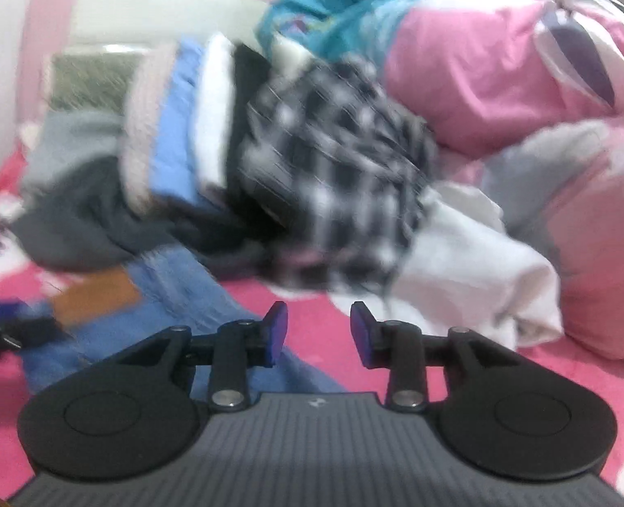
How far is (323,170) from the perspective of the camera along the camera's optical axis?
0.245 meters

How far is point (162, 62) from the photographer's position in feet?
0.915

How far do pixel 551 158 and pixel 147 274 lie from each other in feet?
1.323

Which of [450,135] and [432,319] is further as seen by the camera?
[450,135]

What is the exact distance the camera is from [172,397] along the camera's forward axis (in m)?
0.054

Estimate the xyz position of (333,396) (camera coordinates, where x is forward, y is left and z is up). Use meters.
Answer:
(0.059, -0.004, -0.030)

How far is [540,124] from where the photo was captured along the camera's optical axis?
0.869ft

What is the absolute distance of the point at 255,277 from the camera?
0.884 ft

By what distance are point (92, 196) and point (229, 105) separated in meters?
0.163

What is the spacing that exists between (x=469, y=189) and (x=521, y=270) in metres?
0.113

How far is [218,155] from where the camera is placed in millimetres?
236

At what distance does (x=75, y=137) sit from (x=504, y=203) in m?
0.548

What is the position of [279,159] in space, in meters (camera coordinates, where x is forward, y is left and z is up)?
(0.233, 0.026, 0.074)

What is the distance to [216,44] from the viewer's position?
0.923ft

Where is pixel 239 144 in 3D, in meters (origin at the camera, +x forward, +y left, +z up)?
(0.238, 0.060, 0.090)

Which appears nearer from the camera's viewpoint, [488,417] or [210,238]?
[488,417]

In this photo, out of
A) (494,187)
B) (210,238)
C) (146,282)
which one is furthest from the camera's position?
(494,187)

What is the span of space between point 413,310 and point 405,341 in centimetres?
21.6

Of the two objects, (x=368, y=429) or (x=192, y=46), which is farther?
(x=192, y=46)

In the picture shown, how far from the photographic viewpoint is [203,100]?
0.830 ft

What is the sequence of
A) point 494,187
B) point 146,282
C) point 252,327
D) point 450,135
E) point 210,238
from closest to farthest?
point 252,327
point 146,282
point 210,238
point 494,187
point 450,135

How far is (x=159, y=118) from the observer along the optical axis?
0.249 m

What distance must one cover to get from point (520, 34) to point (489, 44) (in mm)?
51
